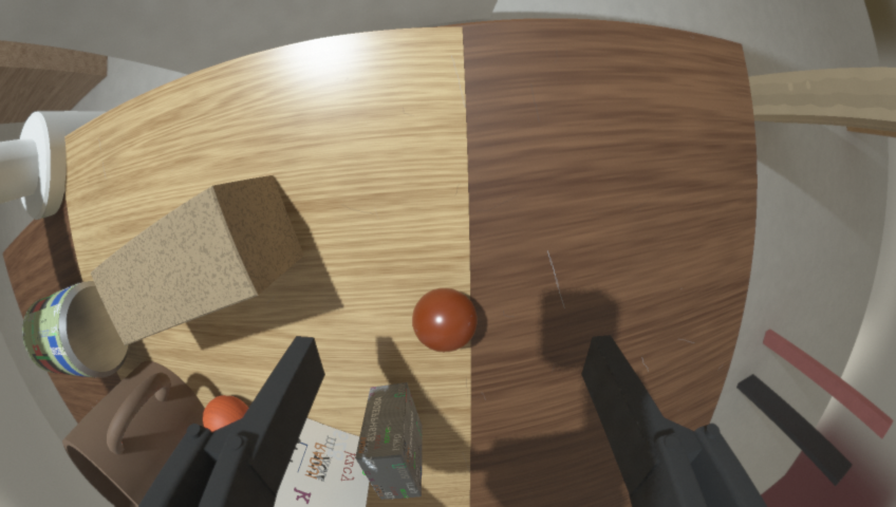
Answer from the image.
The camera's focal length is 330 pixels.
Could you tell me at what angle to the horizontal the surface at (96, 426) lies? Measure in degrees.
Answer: Approx. 90 degrees
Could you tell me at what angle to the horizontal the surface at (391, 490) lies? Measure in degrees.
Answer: Approx. 0 degrees
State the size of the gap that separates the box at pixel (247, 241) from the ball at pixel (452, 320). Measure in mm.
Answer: Approx. 60mm
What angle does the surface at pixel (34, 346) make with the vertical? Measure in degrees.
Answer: Approx. 83 degrees
